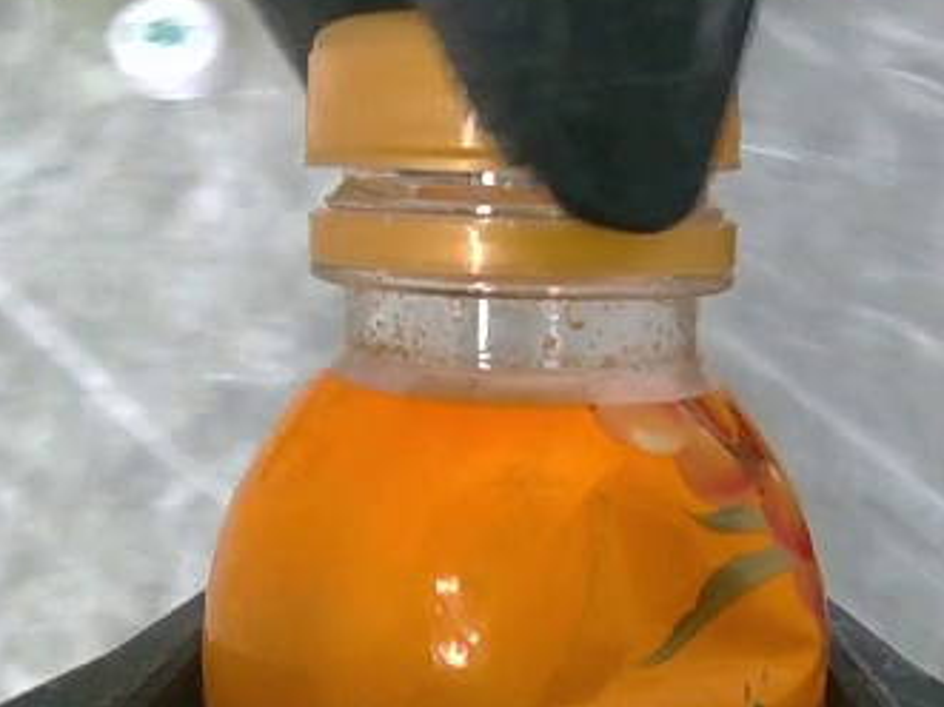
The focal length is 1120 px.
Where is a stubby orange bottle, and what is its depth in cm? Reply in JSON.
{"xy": [511, 685], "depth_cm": 8.7}
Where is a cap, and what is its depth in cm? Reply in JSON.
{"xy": [397, 132], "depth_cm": 9.1}
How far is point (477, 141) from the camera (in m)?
0.09
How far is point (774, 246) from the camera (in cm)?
32.7
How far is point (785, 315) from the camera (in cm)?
32.2
